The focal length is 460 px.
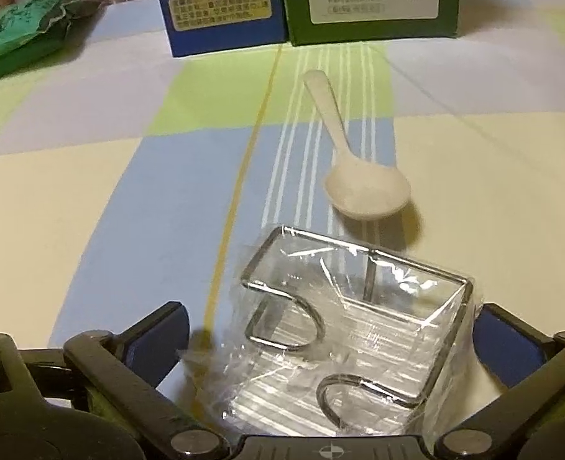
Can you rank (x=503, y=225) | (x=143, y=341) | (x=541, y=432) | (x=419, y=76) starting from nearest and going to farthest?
(x=541, y=432)
(x=143, y=341)
(x=503, y=225)
(x=419, y=76)

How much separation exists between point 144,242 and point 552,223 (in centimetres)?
18.2

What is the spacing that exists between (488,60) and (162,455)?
0.996 ft

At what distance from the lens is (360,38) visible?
310 millimetres

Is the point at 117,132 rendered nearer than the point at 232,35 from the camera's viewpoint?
Yes

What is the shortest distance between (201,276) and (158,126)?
122 millimetres

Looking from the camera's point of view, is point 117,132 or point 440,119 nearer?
point 440,119

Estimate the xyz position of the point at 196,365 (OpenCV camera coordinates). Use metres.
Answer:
(-0.031, 0.048, 0.160)

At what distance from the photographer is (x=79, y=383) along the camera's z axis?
0.274 ft

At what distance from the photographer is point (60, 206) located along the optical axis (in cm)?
23.2

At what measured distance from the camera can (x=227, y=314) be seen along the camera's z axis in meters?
0.174

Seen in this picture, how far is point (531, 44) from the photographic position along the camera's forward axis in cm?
28.8

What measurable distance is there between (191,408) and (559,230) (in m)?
0.163

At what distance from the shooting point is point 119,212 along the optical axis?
0.727ft

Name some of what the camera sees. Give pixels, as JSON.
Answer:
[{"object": "plastic-wrapped wire rack", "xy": [353, 355]}]

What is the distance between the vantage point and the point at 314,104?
0.859 ft

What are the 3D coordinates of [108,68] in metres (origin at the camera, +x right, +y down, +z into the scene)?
(-0.143, -0.127, 0.342)

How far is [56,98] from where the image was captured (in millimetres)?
321
